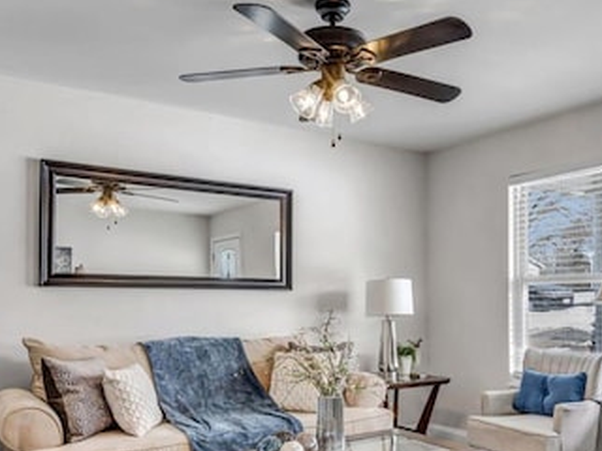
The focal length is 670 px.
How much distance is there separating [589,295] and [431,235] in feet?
5.39

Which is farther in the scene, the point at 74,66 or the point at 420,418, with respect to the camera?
the point at 420,418

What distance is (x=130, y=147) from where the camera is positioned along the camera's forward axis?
180 inches

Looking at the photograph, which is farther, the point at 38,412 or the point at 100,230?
the point at 100,230

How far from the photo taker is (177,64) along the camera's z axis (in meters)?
3.92

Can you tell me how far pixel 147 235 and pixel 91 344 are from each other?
0.80 meters

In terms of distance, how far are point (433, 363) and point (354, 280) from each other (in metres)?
1.06

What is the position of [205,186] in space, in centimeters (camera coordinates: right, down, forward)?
(-65, -26, 477)

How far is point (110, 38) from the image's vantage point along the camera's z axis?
141 inches

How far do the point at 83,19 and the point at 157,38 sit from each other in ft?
1.16

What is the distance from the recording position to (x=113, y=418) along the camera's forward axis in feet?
11.8

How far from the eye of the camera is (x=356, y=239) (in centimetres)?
550

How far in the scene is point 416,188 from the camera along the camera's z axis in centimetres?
587

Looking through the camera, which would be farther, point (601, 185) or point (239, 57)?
point (601, 185)

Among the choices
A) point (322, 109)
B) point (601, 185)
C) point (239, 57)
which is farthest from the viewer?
point (601, 185)

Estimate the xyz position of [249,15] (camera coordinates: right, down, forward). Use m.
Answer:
(-0.18, -0.75, 2.53)

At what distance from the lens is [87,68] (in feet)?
13.2

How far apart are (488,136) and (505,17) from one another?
87.3 inches

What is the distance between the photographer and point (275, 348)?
15.3ft

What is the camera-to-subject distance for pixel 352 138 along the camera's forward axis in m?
5.50

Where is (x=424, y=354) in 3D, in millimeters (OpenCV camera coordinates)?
(1085, 1132, 5717)

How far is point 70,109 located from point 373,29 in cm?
208

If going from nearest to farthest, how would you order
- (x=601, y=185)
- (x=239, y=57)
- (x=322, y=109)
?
(x=322, y=109) → (x=239, y=57) → (x=601, y=185)
